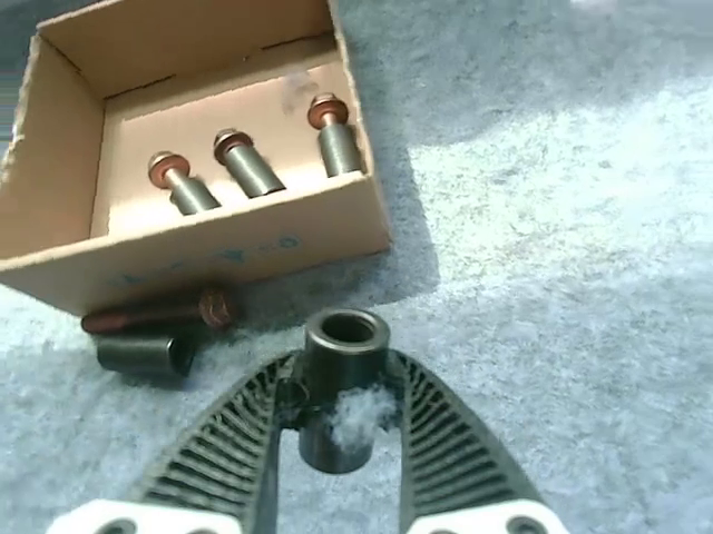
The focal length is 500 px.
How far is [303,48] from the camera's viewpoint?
280 millimetres

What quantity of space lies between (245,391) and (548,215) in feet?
0.49

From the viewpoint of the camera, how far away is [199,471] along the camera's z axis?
0.08 m

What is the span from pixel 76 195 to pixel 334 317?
20.0cm

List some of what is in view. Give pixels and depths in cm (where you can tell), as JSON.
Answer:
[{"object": "dark sleeve", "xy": [347, 335]}, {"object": "loose bolt", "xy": [156, 315], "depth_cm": 21.4}, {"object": "loose sleeve", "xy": [144, 354], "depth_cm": 20.1}]

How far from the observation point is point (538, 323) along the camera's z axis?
0.619 feet

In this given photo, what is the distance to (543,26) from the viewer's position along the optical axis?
0.826 feet

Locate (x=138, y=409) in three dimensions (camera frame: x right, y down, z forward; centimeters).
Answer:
(-9.5, 5.8, 20.7)

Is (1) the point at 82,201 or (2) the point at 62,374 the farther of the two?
(1) the point at 82,201

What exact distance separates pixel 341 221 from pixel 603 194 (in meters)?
0.11

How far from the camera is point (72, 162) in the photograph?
0.841ft

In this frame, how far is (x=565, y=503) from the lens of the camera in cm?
16.2

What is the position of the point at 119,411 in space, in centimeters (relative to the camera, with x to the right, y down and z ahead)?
(-10.3, 5.9, 20.8)

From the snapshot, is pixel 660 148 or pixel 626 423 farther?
pixel 660 148

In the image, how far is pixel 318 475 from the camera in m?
0.18

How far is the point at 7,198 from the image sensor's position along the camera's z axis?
0.21m

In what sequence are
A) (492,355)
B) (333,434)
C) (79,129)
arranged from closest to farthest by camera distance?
(333,434)
(492,355)
(79,129)

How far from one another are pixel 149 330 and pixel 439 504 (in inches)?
6.53
